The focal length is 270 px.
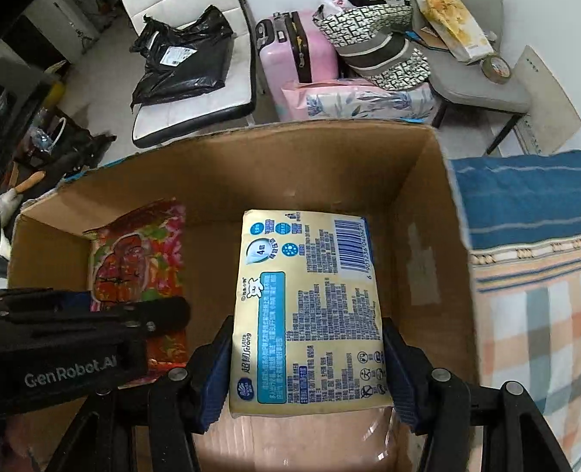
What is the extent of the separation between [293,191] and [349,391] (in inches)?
4.91

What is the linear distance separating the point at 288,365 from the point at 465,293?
0.075 metres

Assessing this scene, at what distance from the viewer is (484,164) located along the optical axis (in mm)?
214

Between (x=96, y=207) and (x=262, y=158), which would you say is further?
(x=96, y=207)

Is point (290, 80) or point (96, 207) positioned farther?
point (290, 80)

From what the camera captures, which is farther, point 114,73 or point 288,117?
point 114,73

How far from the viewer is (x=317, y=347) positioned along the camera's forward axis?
0.303 ft

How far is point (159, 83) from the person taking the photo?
672mm

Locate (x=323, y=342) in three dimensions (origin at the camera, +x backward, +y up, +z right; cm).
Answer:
(-9.3, -4.0, 1.2)

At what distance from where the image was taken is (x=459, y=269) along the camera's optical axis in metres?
0.094

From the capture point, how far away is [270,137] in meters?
0.121

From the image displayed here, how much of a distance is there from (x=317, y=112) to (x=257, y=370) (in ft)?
2.624

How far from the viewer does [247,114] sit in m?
0.702

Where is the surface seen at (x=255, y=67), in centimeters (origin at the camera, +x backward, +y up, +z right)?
(-70.9, 52.8, -11.8)

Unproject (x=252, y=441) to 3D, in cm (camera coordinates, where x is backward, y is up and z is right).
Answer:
(-16.9, -16.6, -3.5)

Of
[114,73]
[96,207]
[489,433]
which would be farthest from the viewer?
[114,73]

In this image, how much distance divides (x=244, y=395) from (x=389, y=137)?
0.128 m

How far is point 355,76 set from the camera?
2.388 ft

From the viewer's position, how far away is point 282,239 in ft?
0.385

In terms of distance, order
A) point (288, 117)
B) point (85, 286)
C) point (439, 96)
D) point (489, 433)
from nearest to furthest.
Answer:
point (489, 433)
point (85, 286)
point (439, 96)
point (288, 117)

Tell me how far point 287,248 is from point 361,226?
38mm

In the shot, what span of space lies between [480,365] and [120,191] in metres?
0.221

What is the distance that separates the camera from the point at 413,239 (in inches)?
5.85
